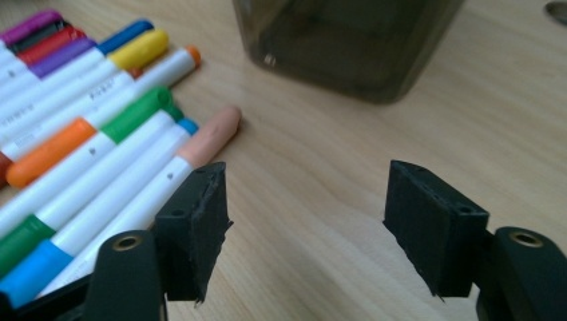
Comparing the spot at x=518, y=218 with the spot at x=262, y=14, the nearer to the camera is the spot at x=518, y=218.
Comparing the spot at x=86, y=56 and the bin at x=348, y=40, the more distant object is the spot at x=86, y=56.
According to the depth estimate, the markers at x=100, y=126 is 16.7 centimetres from the camera.
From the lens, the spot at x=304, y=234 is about 14.6 centimetres away.
